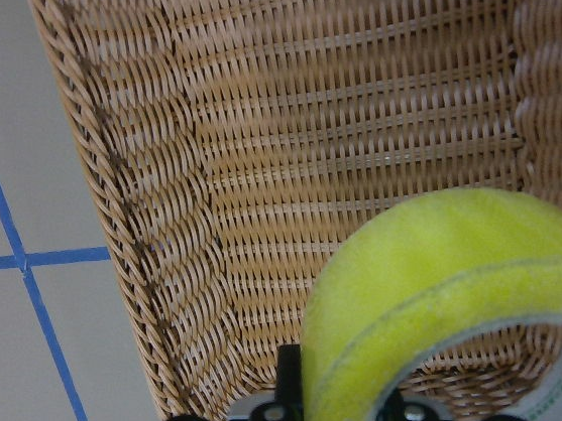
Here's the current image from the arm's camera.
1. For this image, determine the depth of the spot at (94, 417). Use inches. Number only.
17.0
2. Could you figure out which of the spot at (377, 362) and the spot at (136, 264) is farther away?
spot at (136, 264)
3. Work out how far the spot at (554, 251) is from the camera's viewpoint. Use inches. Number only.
4.3
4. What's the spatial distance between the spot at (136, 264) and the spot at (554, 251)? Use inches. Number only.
8.2
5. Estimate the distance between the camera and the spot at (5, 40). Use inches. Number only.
12.1
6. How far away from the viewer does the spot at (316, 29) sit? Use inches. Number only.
9.9
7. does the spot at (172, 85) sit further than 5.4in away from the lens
yes
